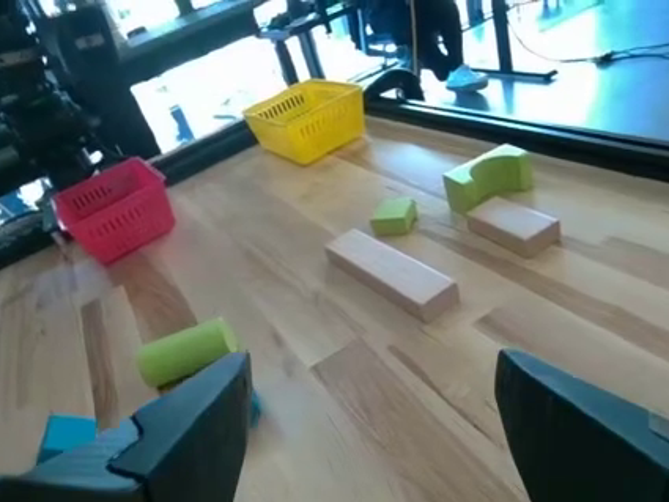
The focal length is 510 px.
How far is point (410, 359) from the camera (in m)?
0.29
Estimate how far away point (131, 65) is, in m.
1.01
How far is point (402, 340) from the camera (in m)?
0.31
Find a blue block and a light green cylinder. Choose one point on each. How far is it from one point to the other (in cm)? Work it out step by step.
Blue block: at (71, 431), depth ≈ 31.5 cm
Light green cylinder: at (186, 351), depth ≈ 33.3 cm
Gap across the image ≈ 8.2 cm
Depth gap = 33.3 - 31.5 = 1.8 cm
Total distance = sqrt(gap across the image^2 + depth gap^2) = sqrt(8.2^2 + 1.8^2) = 8.4 cm
